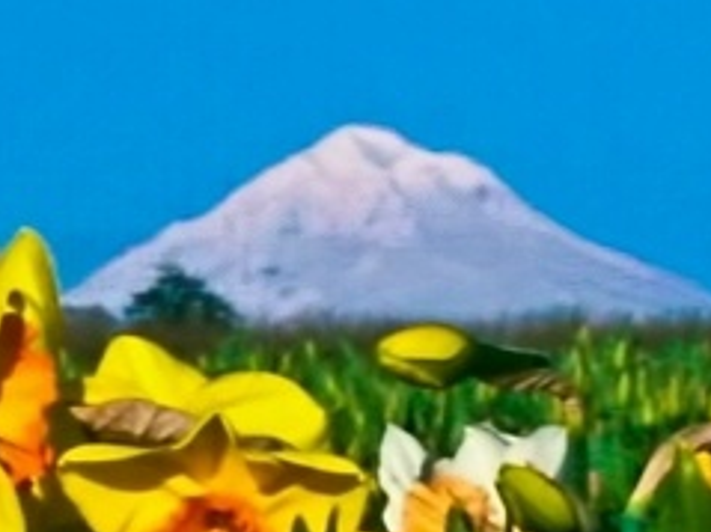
the white daffodil at (456, 488) camera depth:
141cm.
